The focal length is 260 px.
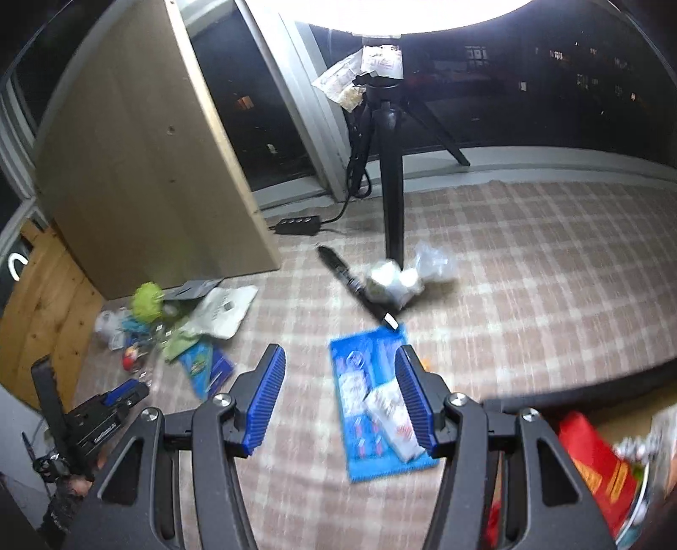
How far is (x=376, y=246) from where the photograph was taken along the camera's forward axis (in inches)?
11.55

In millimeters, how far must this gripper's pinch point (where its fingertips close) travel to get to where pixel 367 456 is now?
106

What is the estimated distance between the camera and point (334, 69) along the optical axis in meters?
0.173

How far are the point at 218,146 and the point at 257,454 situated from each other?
0.299 metres

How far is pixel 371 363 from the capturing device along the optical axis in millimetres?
213

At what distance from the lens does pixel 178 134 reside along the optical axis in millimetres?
207

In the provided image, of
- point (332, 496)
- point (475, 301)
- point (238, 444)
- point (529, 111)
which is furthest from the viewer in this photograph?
point (529, 111)

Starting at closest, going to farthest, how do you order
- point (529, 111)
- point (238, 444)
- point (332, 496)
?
1. point (238, 444)
2. point (332, 496)
3. point (529, 111)

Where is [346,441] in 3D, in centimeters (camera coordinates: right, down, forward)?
(0.7, 12.6, 17.9)

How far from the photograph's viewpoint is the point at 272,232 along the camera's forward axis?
0.376m

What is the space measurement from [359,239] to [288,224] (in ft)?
0.356

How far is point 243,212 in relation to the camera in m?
0.269

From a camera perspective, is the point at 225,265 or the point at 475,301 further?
the point at 225,265

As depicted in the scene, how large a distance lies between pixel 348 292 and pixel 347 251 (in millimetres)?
58

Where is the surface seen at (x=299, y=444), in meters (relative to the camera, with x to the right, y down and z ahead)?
(-0.033, 0.138, 0.189)

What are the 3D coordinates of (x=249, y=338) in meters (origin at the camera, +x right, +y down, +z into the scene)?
(-0.097, 0.063, 0.272)

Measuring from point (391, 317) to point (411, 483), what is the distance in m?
0.145

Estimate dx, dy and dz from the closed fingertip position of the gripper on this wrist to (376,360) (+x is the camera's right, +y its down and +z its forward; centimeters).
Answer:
(3.2, 3.0, 8.3)

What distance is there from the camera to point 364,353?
0.220m

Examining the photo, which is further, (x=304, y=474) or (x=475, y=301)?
(x=475, y=301)

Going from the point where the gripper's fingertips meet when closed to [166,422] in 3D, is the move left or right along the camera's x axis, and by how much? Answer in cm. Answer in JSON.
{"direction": "left", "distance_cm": 5.8}

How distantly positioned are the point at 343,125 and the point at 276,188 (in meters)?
0.166

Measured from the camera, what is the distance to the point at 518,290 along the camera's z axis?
0.206 metres

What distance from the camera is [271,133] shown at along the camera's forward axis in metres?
0.338

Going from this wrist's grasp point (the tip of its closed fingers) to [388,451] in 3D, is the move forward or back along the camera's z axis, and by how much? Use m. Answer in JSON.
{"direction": "forward", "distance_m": 0.035}

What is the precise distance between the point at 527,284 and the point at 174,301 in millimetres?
420

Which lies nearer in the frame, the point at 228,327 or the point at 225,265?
the point at 228,327
